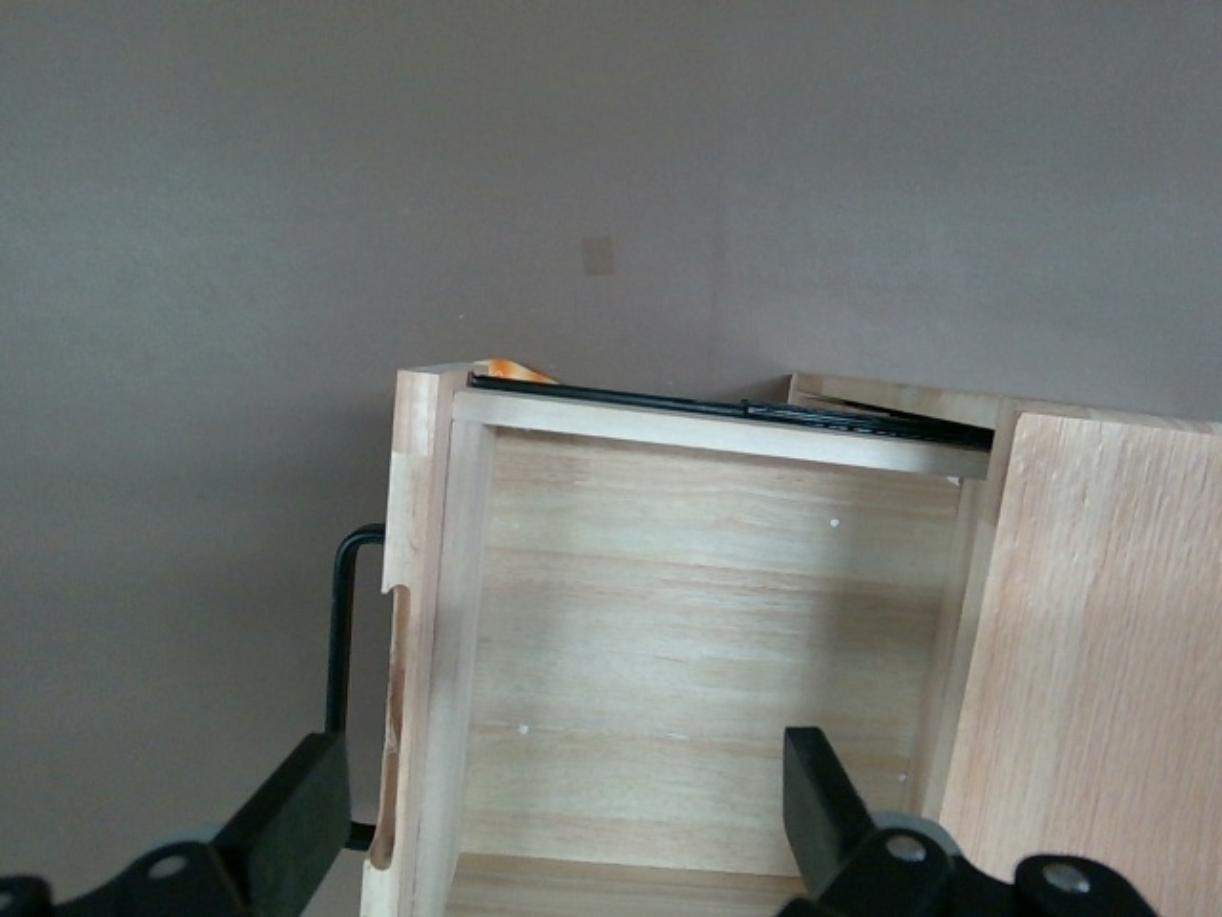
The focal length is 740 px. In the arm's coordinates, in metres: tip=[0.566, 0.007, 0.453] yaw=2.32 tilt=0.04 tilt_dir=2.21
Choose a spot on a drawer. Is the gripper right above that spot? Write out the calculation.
Drawer: at (688, 669)
Going straight down, the gripper lands at: (572, 492)
Error right in the picture ~ 0.063 m
Error up in the picture ~ -0.105 m
Picture right, in the arm's axes = (cos(yaw), sin(yaw)) = (cos(2.32), sin(2.32)) = (-0.681, 0.732)
Picture up, in the arm's axes = (-sin(yaw), cos(yaw)) = (-0.732, -0.681)
Move = error right * picture right + error up * picture up = 0.063 * (-0.681, 0.732) + (-0.105) * (-0.732, -0.681) = (0.034, 0.118) m
Goal = tip + move = (0.566, 0.007) + (0.034, 0.118) = (0.600, 0.125) m
Length of the move = sqrt(0.034**2 + 0.118**2) = 0.123 m
Lined up (within 0.02 m)? 0.123 >= 0.02, so no
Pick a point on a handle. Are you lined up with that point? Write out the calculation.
Handle: at (342, 669)
Going straight down, the gripper lands at: (572, 492)
Error right in the picture ~ -0.113 m
Error up in the picture ~ -0.076 m
Picture right, in the arm's axes = (cos(yaw), sin(yaw)) = (cos(2.32), sin(2.32)) = (-0.681, 0.732)
Picture up, in the arm's axes = (-sin(yaw), cos(yaw)) = (-0.732, -0.681)
Move = error right * picture right + error up * picture up = -0.113 * (-0.681, 0.732) + (-0.076) * (-0.732, -0.681) = (0.133, -0.031) m
Goal = tip + move = (0.566, 0.007) + (0.133, -0.031) = (0.699, -0.024) m
Length of the move = sqrt(0.133**2 + (-0.031)**2) = 0.137 m
Lined up (within 0.02 m)? 0.137 >= 0.02, so no
